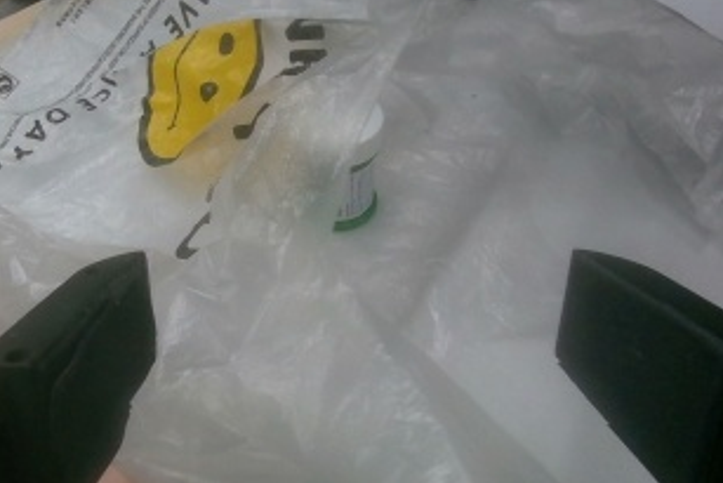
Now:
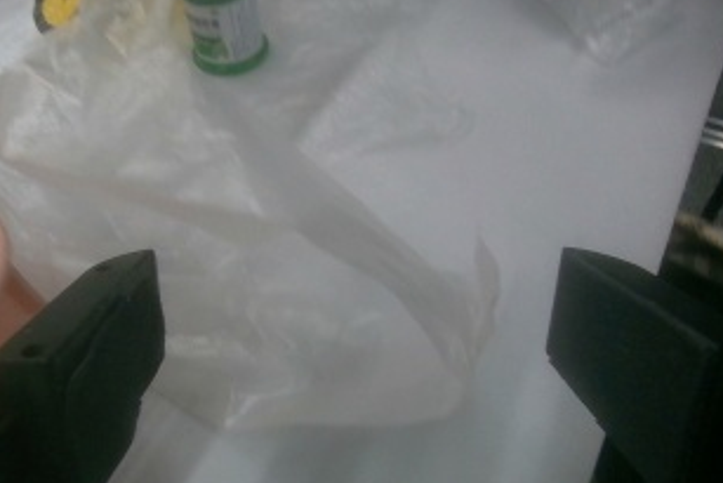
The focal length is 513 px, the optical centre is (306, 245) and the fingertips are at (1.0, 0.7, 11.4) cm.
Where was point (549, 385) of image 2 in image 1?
out of view
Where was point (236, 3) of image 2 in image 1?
[359, 171]
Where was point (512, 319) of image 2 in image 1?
out of view
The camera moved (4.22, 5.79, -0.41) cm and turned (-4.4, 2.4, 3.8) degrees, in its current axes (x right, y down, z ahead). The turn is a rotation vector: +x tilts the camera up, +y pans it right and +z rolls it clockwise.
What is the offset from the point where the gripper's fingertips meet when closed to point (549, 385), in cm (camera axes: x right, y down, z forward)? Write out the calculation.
Match in image 1: out of view, so can't triangulate
Estimated depth ~ 16.7 cm
Right of the camera = (x - centre x) * depth / focal length = (549 - 306) * 16.7 / 513 = 7.9 cm
Down from the camera = (y - centre y) * depth / focal length = (385 - 245) * 16.7 / 513 = 4.6 cm
Offset = (right, down, depth) - fingertips = (7.9, 4.6, 16.7) - (1.0, 0.7, 11.4) = (6.9, 3.9, 5.3) cm
Between the fingers? no
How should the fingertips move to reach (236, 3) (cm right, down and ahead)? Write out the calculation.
Match in image 1: (359, 171)
Lens distortion: small
Without the rotation = (359, 171) rotated by (4.4, -2.4, -3.8) degrees = (332, 128)
Shift in y = 128 - 3 = 125 px
Pixels from centre = 128 - 245 = -117 px
Depth = (focal length * move down - pixels from centre * move ahead) / shift = (513 * 5.79 - (-117) * (-0.41)) / 125 = (2970.27 - 47.97) / 125 = 2922.3 / 125 = 23.4 cm
Right of the camera = (x - centre x) * depth / focal length = (236 - 306) * 23.4 / 513 = -3.2 cm
Down from the camera = (y - centre y) * depth / focal length = (3 - 245) * 23.4 / 513 = -11.0 cm
Offset = (right, down, depth) - fingertips = (-3.2, -11.0, 23.4) - (1.0, 0.7, 11.4) = (-4.2, -11.7, 12.0) cm
Between the fingers? no
